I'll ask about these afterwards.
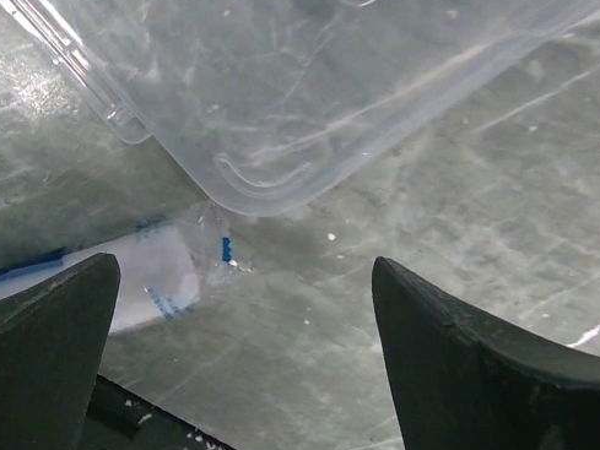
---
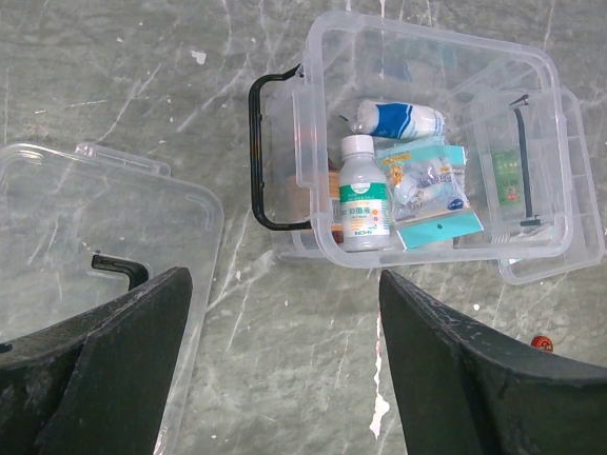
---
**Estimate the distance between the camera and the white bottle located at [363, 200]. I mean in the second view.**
13.6 inches.

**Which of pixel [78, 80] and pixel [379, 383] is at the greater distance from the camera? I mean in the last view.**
Pixel [379, 383].

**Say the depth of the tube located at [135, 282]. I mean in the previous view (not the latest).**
6.5 inches.

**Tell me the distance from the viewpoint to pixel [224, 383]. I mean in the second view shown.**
13.2 inches.

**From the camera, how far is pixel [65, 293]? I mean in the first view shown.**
4.3 inches.

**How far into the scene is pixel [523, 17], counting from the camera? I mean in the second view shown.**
19.5 inches.

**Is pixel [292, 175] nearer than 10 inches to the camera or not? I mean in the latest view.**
Nope.

